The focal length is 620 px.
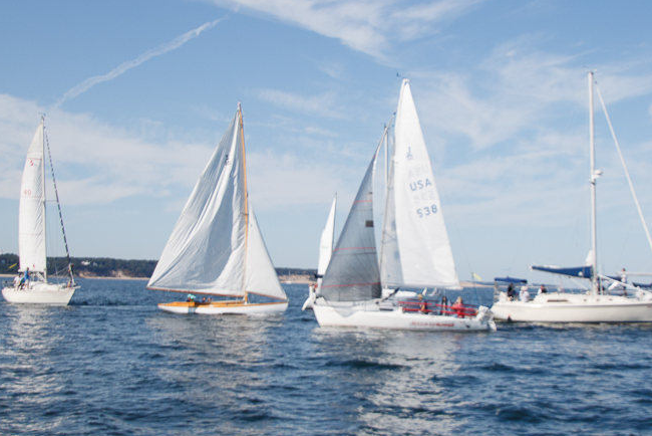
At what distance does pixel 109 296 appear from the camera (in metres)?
77.7

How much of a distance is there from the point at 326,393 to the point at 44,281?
45925 mm

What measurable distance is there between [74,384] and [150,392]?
8.76 feet

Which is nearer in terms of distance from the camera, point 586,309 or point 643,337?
point 643,337

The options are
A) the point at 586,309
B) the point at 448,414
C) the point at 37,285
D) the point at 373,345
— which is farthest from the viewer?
the point at 37,285

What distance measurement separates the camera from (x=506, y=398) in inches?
626

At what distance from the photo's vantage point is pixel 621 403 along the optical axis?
15272 mm

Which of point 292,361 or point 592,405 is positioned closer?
point 592,405

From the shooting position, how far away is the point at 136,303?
6186 cm

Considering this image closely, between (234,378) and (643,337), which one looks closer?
(234,378)

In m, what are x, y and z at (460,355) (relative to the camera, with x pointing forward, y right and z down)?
(24.72, 5.52, 5.59)

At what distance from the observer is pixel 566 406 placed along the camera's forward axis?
15.0 meters

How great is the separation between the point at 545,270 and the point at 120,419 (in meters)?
33.5

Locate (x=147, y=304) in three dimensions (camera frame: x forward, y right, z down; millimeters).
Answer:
(60765, -16151, 8151)

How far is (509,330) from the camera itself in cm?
3517

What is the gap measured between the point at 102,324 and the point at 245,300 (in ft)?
27.3

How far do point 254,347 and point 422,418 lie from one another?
1462 cm

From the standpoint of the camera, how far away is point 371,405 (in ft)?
50.5

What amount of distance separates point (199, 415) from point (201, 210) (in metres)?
26.5

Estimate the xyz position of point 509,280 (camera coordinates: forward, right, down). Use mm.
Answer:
(45147, 13775, 4772)

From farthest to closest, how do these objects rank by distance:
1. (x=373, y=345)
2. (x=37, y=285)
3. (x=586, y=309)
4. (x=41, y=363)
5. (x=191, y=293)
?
(x=37, y=285) → (x=191, y=293) → (x=586, y=309) → (x=373, y=345) → (x=41, y=363)

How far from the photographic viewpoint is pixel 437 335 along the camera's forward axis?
3088 cm

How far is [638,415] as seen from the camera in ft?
45.6
